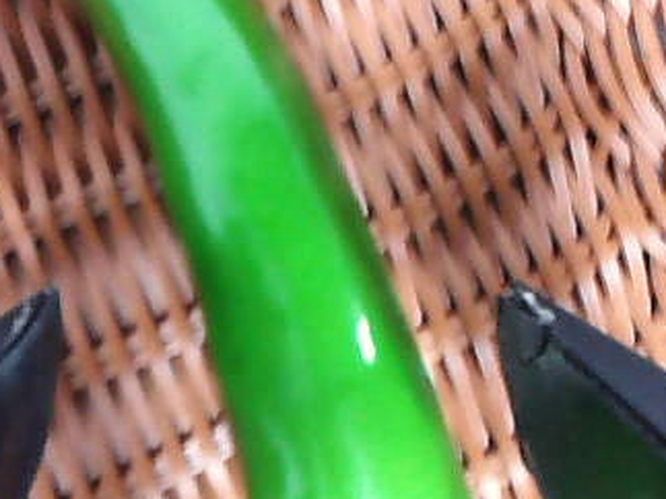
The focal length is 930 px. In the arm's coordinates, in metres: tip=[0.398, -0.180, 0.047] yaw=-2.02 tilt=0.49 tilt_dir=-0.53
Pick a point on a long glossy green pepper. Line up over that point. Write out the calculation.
Long glossy green pepper: pixel (229, 128)
Spot straight below the gripper: (282, 318)
Offset right in the image ≈ -0.007 m
Offset up in the image ≈ 0.024 m
Image right, in the arm's axes = (cos(yaw), sin(yaw)) = (cos(-2.02), sin(-2.02)) = (-0.434, -0.901)
Image up, in the arm's axes = (-sin(yaw), cos(yaw)) = (0.901, -0.434)
Move = offset right × image right + offset up × image up = -0.007 × (-0.434, -0.901) + 0.024 × (0.901, -0.434) = (0.025, -0.004) m
Goal = tip + move = (0.398, -0.180) + (0.025, -0.004) = (0.423, -0.184) m
Distance to move = √(0.025² + (-0.004)²) = 0.025 m
Lined up before moving (within 0.02 m)? 0.025 ≥ 0.02, so no
